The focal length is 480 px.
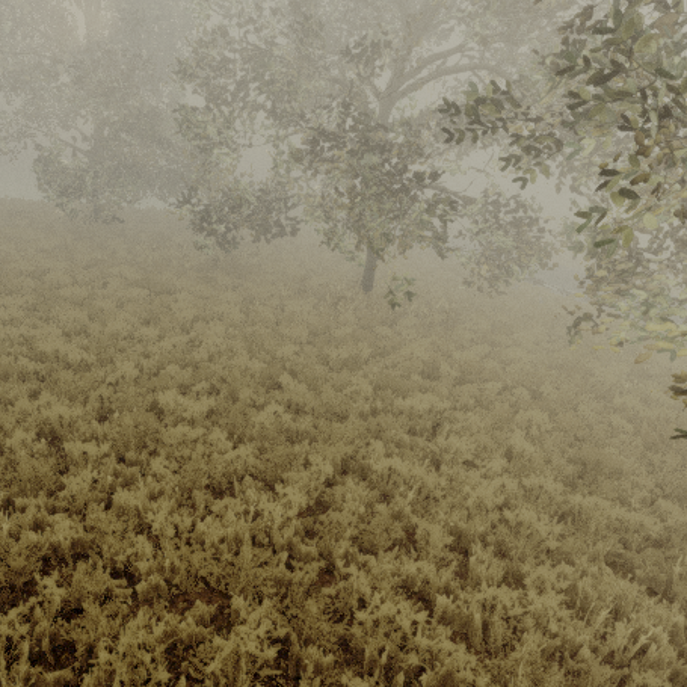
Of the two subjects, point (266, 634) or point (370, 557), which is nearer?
point (266, 634)

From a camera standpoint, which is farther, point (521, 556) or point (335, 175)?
point (335, 175)

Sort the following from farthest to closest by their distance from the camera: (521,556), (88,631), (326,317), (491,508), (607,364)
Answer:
(607,364) > (326,317) > (491,508) > (521,556) > (88,631)

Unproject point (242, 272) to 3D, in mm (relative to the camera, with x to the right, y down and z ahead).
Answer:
(-3795, -2593, 17732)

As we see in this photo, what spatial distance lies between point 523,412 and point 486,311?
848cm

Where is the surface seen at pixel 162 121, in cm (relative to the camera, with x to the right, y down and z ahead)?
(-839, -1016, 2196)

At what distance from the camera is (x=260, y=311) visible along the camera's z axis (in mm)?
12880

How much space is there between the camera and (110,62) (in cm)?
1873

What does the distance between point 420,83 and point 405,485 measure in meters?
9.94

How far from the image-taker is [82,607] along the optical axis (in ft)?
14.8

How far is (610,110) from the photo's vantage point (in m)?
5.82

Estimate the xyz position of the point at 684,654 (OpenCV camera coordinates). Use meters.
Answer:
(3.61, 3.33, 5.38)

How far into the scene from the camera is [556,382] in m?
11.9

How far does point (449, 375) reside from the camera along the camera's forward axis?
38.5 feet

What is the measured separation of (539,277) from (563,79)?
65.0 ft

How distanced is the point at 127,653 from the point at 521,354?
36.7ft

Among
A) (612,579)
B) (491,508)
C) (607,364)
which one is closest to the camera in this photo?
(612,579)

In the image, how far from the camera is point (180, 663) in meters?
4.19

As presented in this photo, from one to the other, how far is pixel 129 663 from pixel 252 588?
1584mm

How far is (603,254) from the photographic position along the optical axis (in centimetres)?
1074

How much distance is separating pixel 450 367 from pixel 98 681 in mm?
9895

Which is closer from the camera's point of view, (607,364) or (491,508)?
(491,508)

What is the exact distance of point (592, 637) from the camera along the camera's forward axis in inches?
201
